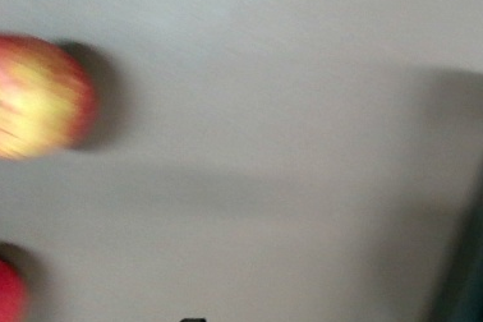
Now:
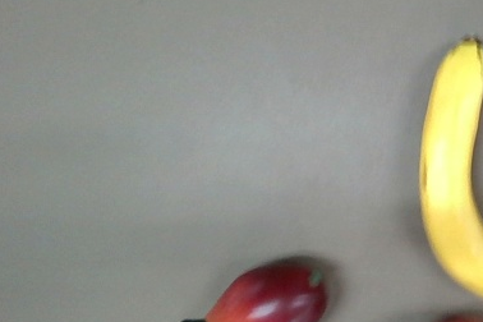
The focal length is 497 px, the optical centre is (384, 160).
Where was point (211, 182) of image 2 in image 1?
out of view
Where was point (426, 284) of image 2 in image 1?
[18, 9]
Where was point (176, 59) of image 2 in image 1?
out of view
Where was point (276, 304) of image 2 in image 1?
out of view
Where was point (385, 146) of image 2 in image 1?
out of view
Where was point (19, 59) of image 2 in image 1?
out of view
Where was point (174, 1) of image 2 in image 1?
out of view
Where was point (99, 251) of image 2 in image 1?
out of view
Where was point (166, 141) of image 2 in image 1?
out of view
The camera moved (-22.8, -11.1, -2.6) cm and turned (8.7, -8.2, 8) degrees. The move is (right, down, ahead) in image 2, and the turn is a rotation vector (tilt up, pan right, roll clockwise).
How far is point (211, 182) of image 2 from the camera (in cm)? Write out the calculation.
Same point in image 1: out of view, so can't triangulate
Estimated depth ≈ 40.1 cm
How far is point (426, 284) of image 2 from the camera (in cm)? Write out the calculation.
Same point in image 1: (18, 9)
Lens distortion: too large to triangulate
Estimated depth ≈ 38.3 cm
